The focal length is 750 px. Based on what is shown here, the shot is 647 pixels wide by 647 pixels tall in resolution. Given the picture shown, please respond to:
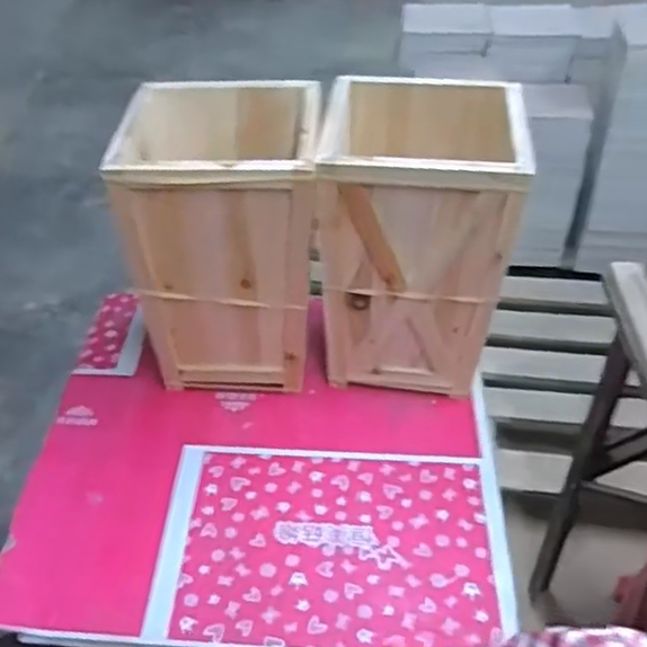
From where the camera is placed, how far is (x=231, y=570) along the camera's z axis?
891 mm

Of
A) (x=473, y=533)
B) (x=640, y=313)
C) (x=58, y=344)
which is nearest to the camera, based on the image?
(x=640, y=313)

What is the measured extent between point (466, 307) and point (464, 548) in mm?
301

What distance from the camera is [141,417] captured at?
3.523ft

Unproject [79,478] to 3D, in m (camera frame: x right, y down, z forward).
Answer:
(-0.325, 0.207, 0.982)

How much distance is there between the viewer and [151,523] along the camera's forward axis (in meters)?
0.936

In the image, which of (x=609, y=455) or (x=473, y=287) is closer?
(x=473, y=287)

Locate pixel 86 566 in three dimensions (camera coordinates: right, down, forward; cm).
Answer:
(-28.3, 29.0, 87.7)

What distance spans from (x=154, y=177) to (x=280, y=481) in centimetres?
42.0

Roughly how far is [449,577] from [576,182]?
117.7cm

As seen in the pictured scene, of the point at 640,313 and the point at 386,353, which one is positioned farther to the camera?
the point at 386,353

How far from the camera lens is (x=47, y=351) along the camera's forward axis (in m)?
1.826

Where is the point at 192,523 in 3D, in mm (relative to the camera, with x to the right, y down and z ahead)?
(-166, 253, 939)

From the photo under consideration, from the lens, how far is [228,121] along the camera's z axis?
1028 millimetres

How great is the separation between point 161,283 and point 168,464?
24.6 cm

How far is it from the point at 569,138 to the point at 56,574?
1439 mm

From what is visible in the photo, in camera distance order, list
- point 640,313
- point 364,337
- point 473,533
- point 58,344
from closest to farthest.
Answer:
point 640,313 → point 473,533 → point 364,337 → point 58,344

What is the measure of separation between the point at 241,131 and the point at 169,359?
1.096 ft

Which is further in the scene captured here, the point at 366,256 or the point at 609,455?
the point at 609,455

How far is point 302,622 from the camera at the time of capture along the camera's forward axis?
846 mm

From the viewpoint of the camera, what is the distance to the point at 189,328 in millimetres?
1047

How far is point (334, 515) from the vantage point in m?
0.949

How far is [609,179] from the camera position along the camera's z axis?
5.667 feet
